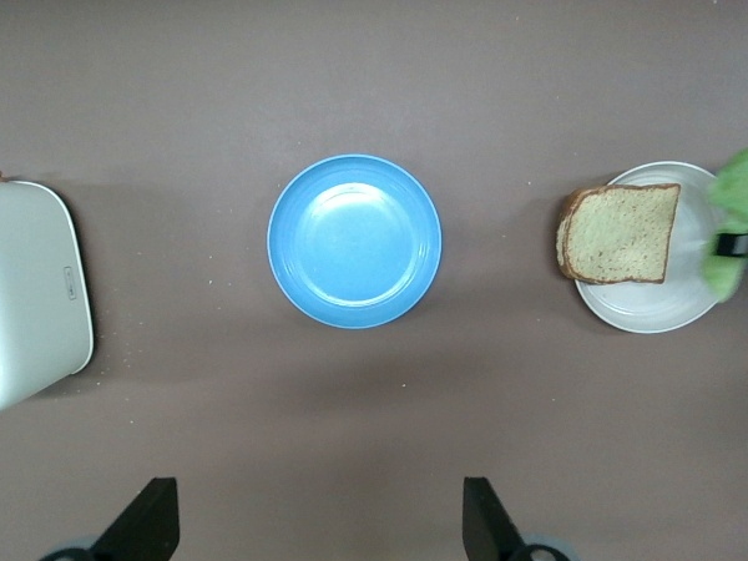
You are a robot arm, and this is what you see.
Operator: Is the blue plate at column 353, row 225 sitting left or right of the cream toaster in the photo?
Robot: right
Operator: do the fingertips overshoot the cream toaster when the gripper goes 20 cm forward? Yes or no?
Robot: no
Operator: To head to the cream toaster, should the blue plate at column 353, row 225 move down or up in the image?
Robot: down
